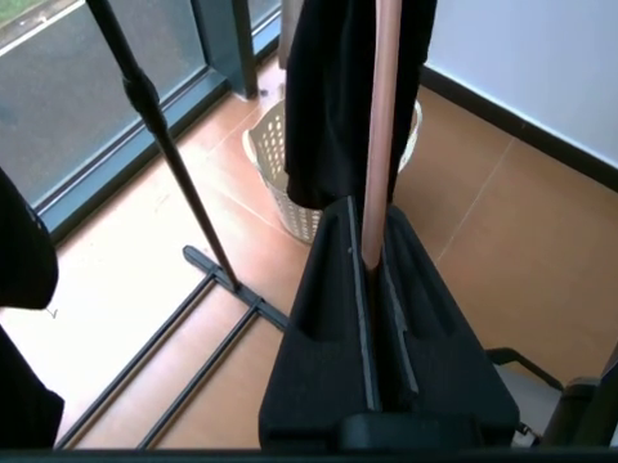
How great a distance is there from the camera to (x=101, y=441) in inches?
41.30

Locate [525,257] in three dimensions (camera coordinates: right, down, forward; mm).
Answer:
(675, 82, 1261)

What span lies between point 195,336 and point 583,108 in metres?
1.352

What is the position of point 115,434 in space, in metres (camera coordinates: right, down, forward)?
(-0.480, 0.505, 1.058)

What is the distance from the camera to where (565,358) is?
1116 millimetres

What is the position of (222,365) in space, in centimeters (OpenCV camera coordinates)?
(-23.1, 36.1, 113.4)

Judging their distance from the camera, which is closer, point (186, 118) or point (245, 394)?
point (245, 394)

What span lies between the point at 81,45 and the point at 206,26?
41.0cm

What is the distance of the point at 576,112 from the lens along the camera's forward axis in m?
1.274

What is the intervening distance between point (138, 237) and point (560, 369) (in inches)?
50.49

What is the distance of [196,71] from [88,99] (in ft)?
1.387

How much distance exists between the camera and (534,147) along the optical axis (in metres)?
1.444

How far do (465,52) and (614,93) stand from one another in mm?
457

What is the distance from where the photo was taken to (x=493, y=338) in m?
1.147

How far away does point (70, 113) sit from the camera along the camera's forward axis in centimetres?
119.5

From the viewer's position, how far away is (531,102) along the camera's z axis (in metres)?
1.341

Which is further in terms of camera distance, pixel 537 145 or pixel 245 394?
pixel 537 145

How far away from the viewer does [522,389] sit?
2.818 ft

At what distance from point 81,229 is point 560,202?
154.2cm

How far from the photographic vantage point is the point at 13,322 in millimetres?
1187
